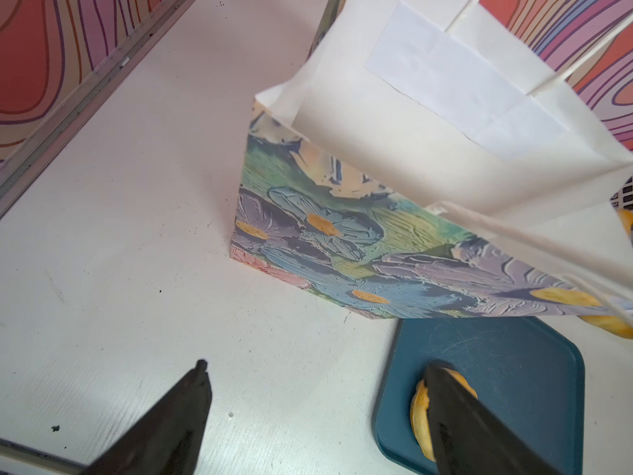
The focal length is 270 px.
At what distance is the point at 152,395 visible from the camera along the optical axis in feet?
0.891

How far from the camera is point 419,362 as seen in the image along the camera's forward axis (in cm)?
37.5

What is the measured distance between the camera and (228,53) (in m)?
0.384

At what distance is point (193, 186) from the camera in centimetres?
32.8

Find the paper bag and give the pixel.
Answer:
(385, 165)

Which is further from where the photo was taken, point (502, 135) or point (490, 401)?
point (490, 401)

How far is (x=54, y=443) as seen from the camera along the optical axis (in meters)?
0.240

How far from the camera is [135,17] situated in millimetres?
383

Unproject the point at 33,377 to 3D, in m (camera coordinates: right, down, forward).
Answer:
(-0.261, 0.121, 0.245)

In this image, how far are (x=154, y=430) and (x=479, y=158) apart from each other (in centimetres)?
23.6

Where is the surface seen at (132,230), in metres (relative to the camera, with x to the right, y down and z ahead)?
(-0.206, -0.007, 0.296)

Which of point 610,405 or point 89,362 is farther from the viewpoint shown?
point 610,405

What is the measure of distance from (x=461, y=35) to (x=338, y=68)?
74 millimetres

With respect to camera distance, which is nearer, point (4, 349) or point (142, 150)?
point (4, 349)

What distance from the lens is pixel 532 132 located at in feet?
0.567

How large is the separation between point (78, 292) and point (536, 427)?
0.641 m

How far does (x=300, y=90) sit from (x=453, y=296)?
149mm

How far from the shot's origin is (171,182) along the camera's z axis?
0.320m
